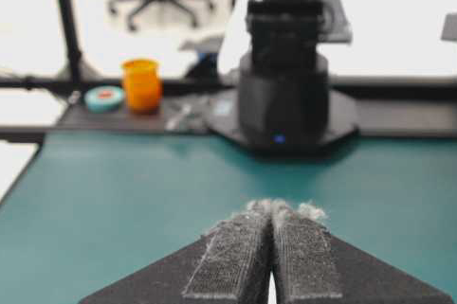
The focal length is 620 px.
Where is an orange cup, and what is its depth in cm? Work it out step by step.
Location: (140, 80)
Edges: (123, 87), (160, 82)
Size in the image = sqrt((160 - 123)**2 + (87 - 82)**2) = 37 px
True size ~ 5.6 cm
Distance = focal length * true size / size in the image = 620 * 5.6 / 37 = 93.8 cm
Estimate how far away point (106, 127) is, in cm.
89.1
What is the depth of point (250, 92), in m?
0.806
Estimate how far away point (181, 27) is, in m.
1.263
